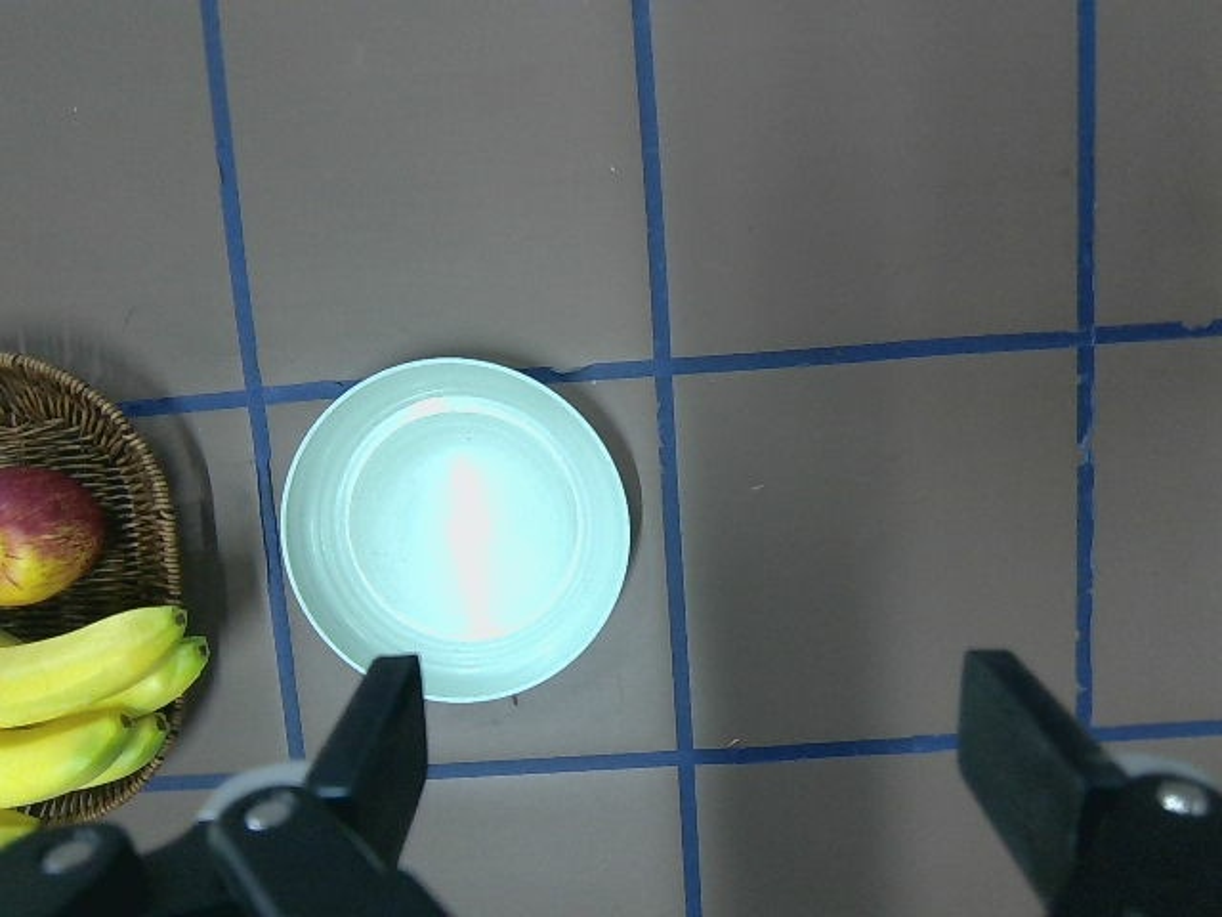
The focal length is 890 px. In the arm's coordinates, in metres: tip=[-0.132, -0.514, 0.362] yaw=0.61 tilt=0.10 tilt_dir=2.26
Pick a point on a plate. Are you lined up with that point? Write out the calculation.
Plate: pixel (455, 507)
Going straight down, the gripper lands at: (666, 455)
Offset right in the image: about -0.123 m
Offset up in the image: about -0.028 m
Image right, in the arm's axes = (cos(yaw), sin(yaw)) = (cos(0.61), sin(0.61)) = (0.820, 0.573)
Image up, in the arm's axes = (-sin(yaw), cos(yaw)) = (-0.573, 0.820)
Move = offset right * image right + offset up * image up = -0.123 * (0.820, 0.573) + (-0.028) * (-0.573, 0.820) = (-0.085, -0.093) m
New position = tip + move = (-0.132, -0.514) + (-0.085, -0.093) = (-0.217, -0.607) m
Distance to move = sqrt((-0.085)^2 + (-0.093)^2) = 0.126 m
Lined up (within 0.02 m)? 0.126 >= 0.02, so no
